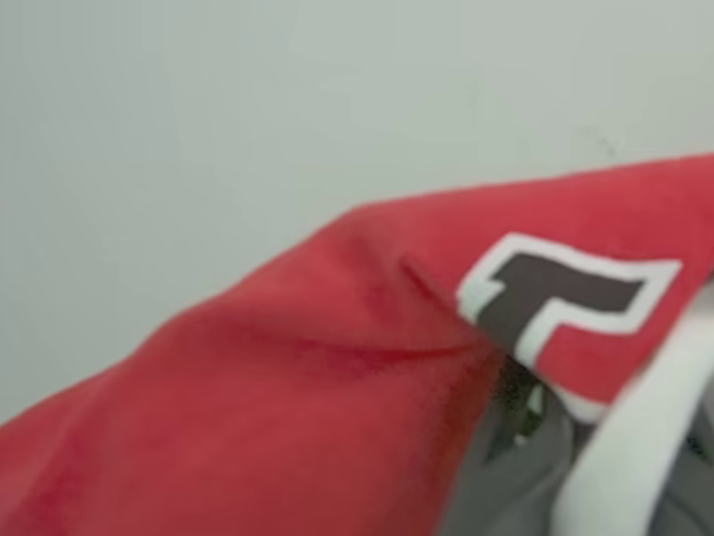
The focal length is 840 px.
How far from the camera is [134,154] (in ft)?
1.678

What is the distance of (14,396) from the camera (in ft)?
1.791

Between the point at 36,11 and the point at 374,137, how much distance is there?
7.71 inches

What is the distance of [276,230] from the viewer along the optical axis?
0.558 metres

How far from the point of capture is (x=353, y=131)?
0.549m

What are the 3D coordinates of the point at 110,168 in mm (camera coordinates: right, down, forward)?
(-133, -56, 511)

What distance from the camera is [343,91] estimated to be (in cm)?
53.5

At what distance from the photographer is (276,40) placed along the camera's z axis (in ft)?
1.675

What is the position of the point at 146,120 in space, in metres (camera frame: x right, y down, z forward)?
(-0.113, -0.083, 0.506)

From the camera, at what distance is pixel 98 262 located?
1.741 feet

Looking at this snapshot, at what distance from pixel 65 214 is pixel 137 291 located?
0.062 metres

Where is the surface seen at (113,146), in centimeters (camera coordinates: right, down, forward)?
(-13.0, -6.8, 50.7)

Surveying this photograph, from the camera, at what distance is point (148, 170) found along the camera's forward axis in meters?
0.518

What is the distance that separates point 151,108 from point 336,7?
12.0 centimetres

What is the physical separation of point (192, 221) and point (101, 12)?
4.99 inches

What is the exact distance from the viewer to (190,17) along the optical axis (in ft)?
1.609
